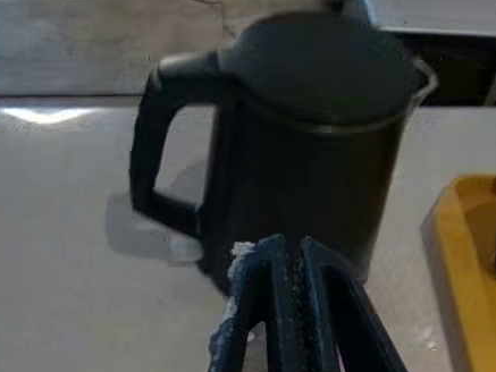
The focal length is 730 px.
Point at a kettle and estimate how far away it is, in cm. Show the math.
Position in the image: (316, 84)
Opposite edges: (141, 101), (387, 191)
Size in pixels = sqrt((387 - 141)^2 + (191 - 101)^2) = 262 px
Actual size ≈ 17.5 cm
Distance = focal length * actual size / size in pixels = 730 * 17.5 / 262 = 48.8 cm
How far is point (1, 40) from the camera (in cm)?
209.3
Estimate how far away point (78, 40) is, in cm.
212.0
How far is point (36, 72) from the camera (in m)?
2.02
